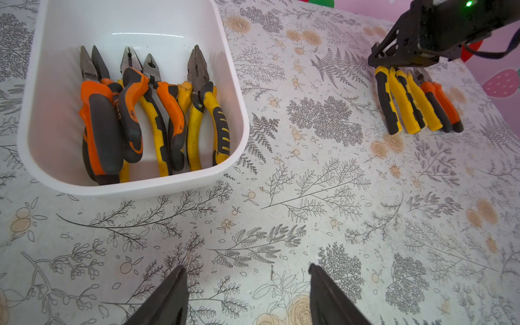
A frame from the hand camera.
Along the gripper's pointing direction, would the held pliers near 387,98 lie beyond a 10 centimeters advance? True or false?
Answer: True
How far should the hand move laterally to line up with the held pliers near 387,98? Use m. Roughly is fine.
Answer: The arm's lateral step to align the jaws with the held pliers near 387,98 is 0.22 meters to the right.
